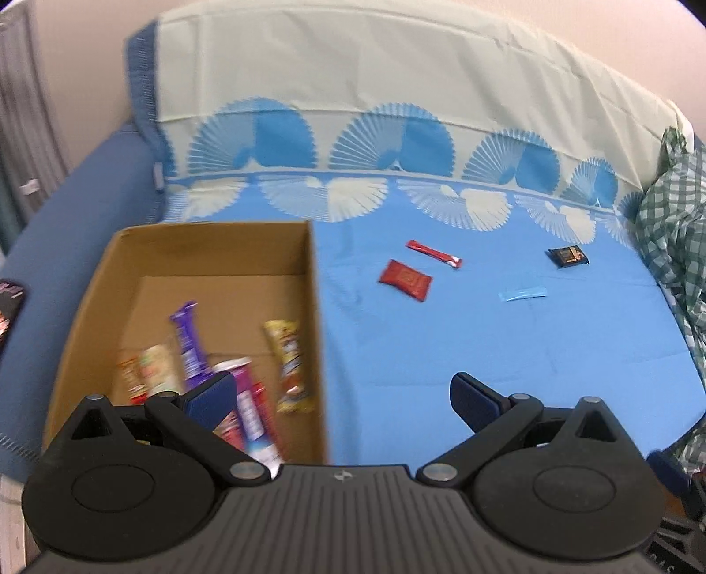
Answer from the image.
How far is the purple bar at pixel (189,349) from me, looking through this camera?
Around 0.364 m.
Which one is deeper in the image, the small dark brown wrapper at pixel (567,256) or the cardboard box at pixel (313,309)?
The small dark brown wrapper.
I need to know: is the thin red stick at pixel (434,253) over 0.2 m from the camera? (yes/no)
Yes.
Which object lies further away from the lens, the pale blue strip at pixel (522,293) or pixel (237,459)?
The pale blue strip at pixel (522,293).
